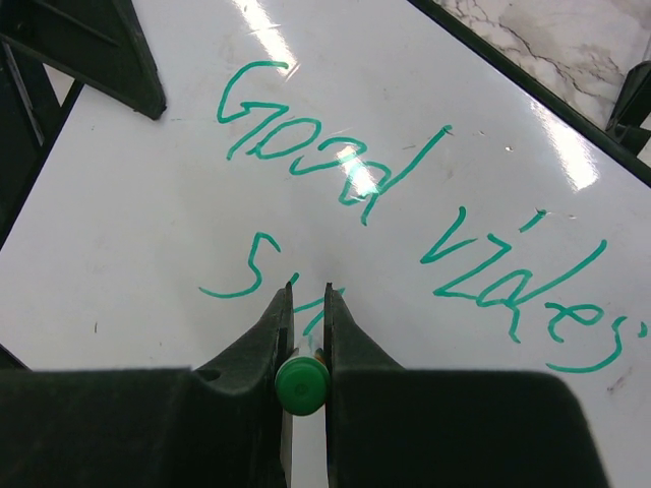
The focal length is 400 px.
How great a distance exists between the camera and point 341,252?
7.53 inches

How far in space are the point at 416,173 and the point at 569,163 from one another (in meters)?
0.063

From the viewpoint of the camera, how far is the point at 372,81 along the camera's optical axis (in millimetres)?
174

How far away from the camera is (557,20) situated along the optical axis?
28.7 centimetres

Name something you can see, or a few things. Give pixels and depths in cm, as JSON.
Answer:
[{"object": "marker", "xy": [302, 386], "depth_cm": 7.3}]

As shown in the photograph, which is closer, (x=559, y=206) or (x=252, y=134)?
(x=559, y=206)

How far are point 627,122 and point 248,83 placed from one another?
23.4cm

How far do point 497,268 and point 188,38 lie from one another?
179 mm

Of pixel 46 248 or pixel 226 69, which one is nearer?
pixel 226 69

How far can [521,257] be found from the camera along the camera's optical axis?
175 mm

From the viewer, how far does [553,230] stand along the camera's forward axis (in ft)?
0.561

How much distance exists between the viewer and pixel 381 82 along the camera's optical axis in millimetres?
174

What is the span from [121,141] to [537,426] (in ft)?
0.726

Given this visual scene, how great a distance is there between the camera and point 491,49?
164 mm

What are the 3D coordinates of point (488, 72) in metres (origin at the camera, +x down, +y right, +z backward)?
(-0.072, 0.067, -0.165)

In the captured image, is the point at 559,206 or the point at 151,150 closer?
the point at 559,206

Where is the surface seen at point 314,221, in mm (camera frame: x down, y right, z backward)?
(-12, -6, -191)

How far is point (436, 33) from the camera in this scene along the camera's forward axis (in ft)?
0.545
